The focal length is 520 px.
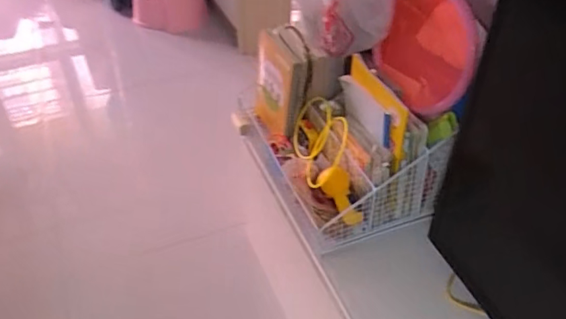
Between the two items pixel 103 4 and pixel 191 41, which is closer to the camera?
pixel 191 41

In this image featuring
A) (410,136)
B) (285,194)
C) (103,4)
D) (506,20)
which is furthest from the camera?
(103,4)

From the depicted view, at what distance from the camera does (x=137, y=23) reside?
6.962 ft

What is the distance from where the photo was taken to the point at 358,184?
33.79 inches

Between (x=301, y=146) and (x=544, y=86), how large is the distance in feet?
1.419

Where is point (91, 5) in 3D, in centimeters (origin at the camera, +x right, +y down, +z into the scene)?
(-86.2, -69.3, 231.8)

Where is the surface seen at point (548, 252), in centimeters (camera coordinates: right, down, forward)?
(51.6, 18.1, 102.4)

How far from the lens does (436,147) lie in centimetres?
83.6

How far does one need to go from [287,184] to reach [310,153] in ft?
0.264

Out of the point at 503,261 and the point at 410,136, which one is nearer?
the point at 410,136

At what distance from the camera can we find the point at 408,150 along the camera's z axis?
81.0 cm

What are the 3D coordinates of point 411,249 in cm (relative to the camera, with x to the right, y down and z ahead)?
(21.3, 14.9, 87.1)

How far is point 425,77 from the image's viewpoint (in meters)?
0.944

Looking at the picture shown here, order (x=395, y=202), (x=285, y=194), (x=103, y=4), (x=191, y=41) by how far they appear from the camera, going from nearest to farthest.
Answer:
(x=395, y=202), (x=285, y=194), (x=191, y=41), (x=103, y=4)

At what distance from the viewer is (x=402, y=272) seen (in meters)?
0.868

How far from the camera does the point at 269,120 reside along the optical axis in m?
1.096

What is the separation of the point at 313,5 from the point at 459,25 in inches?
10.00

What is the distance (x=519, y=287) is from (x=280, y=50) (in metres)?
0.675

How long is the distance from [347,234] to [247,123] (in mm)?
356

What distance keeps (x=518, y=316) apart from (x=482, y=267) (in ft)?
0.452

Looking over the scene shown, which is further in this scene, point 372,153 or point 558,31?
point 372,153

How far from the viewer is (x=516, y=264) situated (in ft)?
3.417

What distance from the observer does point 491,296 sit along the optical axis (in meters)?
1.085
